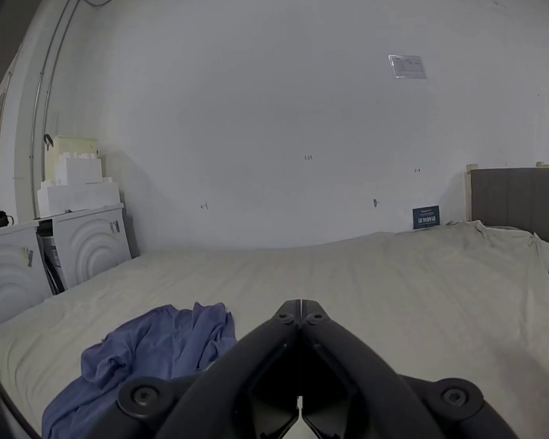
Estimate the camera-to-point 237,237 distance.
The depth is 131.1 cm.
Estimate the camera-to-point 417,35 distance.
The depth is 89.3 cm.
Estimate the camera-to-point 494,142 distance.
The depth is 91.5 cm.
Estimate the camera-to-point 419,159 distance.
The depth is 105.6 cm.
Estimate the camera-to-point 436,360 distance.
The depth is 28.1 cm.
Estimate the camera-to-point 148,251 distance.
The depth is 146.5 cm.
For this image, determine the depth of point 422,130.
Maybe 102.2 cm.
